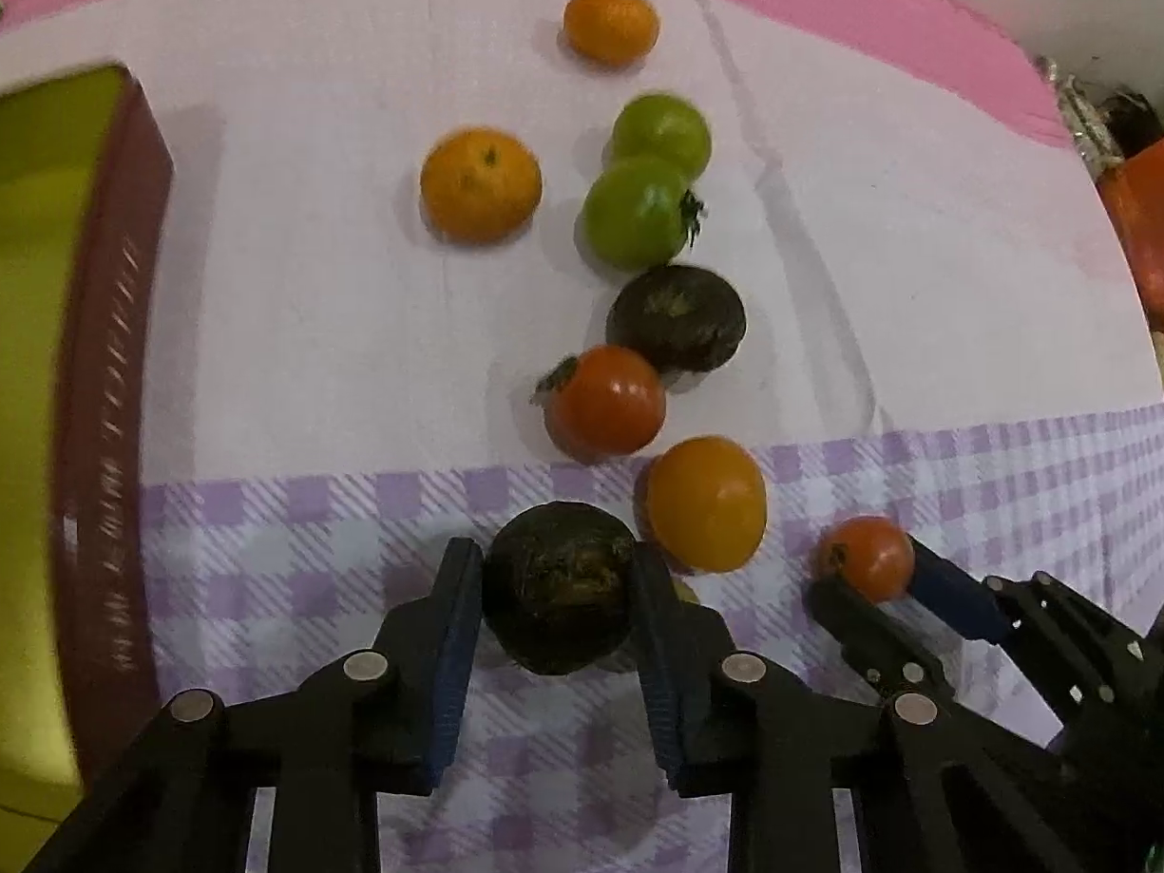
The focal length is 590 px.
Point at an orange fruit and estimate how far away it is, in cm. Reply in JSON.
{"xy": [706, 503], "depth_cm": 14.7}
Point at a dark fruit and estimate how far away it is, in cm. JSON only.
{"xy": [561, 587], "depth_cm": 11.4}
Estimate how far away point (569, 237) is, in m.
0.192
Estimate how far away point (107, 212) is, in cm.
11.6
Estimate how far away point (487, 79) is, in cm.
20.3
